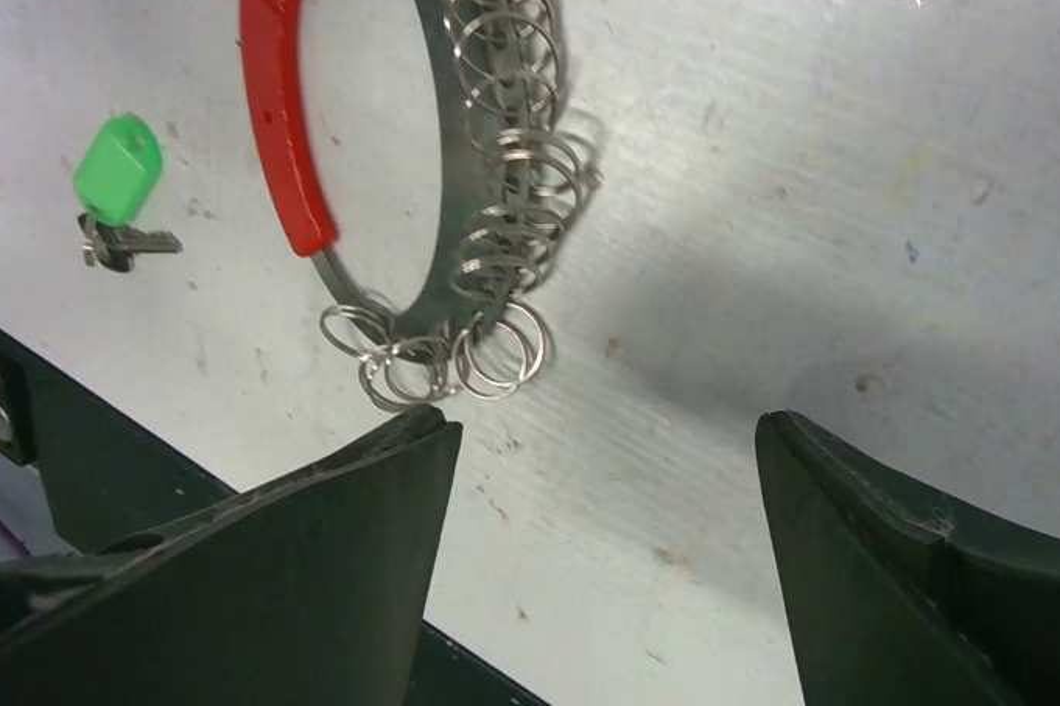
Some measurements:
How wide should I open the fingers to get around the green key at [119, 170]? Answer in a sentence.
The green key at [119, 170] is roughly 1.0 inches across.
